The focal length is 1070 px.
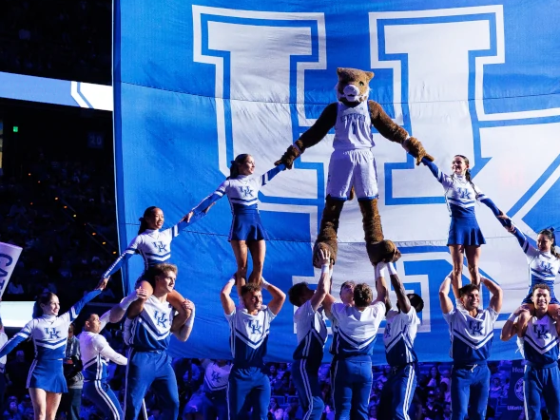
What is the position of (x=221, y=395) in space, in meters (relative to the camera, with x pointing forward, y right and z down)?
(12.85, -0.70, 2.22)

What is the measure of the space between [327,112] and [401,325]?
2.82 metres

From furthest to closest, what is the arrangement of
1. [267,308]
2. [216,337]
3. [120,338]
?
[120,338], [216,337], [267,308]

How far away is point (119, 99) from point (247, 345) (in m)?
4.92

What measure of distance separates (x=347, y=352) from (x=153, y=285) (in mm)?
1986

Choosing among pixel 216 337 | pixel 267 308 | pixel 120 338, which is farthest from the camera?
pixel 120 338

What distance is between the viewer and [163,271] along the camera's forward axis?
33.0 ft

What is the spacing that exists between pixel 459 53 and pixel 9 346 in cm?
700

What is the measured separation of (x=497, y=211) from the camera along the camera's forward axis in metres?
11.5

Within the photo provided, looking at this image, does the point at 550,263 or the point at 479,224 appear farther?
the point at 479,224

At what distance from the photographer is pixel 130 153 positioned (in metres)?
13.6

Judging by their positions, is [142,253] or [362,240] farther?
[362,240]

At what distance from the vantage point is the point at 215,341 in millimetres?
13285

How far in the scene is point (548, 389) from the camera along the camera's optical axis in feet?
32.2

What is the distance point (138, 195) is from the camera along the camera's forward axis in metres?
13.5

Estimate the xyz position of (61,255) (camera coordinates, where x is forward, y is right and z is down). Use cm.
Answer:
(2592, -520, 108)

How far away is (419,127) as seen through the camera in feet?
46.4

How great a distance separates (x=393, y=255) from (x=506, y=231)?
3366 millimetres

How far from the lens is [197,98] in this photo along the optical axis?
14.1 meters

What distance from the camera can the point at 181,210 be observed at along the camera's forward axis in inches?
538

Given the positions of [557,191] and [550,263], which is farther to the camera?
[557,191]

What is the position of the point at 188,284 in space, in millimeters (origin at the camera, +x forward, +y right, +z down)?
(13367, -1129, 926)

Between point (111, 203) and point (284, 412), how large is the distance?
14.1 metres
